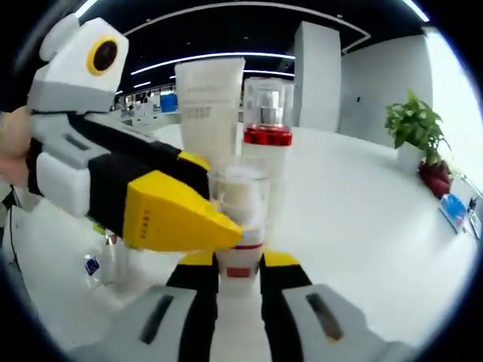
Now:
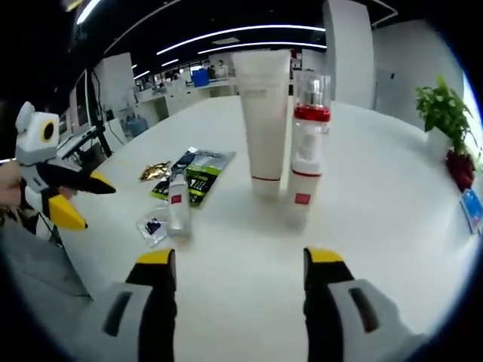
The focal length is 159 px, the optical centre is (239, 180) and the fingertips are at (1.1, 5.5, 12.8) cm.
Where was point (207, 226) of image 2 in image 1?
[150, 267]
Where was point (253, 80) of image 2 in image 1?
[199, 95]
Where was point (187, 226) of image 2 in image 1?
[120, 274]
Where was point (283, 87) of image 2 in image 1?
[233, 104]
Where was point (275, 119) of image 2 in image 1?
[221, 145]
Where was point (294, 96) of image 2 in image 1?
[245, 118]
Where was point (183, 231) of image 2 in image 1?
[116, 280]
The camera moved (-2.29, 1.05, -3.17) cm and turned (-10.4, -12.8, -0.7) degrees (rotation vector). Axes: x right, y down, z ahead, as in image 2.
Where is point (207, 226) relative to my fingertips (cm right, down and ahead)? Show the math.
Same point in image 1: (150, 267)
Lens distortion: too large to triangulate
Depth: about 19.3 cm
Right of the camera: about -4.2 cm
Down from the camera: about 5.9 cm
Offset = (right, down, depth) - fingertips = (-4.2, 5.9, 19.3) - (1.1, 5.5, 12.8) = (-5.3, 0.4, 6.5) cm
Is that point where the fingertips would close? no
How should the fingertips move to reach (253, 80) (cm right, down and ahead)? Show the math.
Same point in image 1: (199, 95)
Lens distortion: too large to triangulate
Depth: about 13.5 cm
Right of the camera: about 1.3 cm
Down from the camera: about -10.0 cm
Offset = (right, down, depth) - fingertips = (1.3, -10.0, 13.5) - (1.1, 5.5, 12.8) = (0.2, -15.5, 0.7) cm
Is that point where the fingertips would close? no
